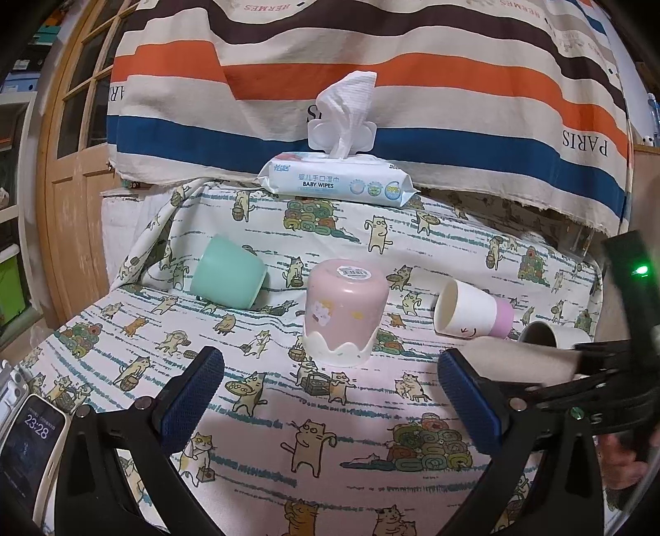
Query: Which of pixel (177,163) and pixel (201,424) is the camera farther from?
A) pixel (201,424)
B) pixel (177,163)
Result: B
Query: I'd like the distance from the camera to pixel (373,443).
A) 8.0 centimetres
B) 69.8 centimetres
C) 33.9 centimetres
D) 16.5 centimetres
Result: D
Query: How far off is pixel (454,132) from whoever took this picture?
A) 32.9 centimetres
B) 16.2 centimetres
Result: A
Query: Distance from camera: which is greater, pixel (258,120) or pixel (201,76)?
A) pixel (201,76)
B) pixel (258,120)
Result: B
